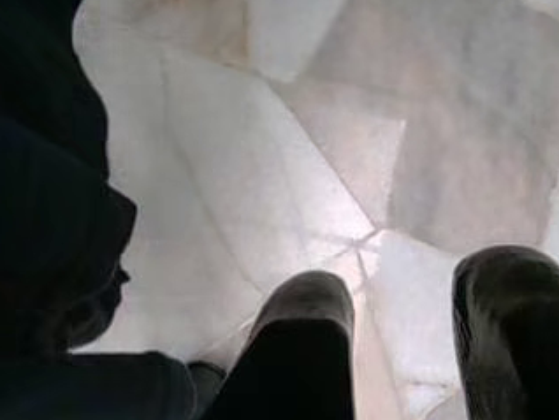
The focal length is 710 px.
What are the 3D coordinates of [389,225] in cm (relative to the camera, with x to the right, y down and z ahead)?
(10.3, 1.5, 66.2)

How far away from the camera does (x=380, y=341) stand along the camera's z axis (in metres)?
0.648

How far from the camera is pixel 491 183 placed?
66.8 cm

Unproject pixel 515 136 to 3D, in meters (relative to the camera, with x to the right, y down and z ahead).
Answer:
(0.224, -0.069, 0.673)

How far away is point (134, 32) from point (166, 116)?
8.6 cm

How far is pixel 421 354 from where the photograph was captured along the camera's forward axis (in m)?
0.647

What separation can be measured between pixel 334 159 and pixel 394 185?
2.40 inches

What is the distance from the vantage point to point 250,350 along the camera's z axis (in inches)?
3.86

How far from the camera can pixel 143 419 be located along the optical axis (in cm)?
21.7

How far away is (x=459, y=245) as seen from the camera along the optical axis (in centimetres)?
66.0

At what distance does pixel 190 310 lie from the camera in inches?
25.58

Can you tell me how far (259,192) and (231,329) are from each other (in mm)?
129

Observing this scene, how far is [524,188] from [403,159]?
0.388 feet

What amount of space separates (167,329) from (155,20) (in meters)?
0.290

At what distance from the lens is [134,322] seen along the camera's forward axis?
64.7 cm

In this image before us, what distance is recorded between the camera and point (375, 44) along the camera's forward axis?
68.4cm

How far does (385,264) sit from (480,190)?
0.374ft

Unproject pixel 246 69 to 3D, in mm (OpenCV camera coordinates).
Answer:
(-30, -131, 681)
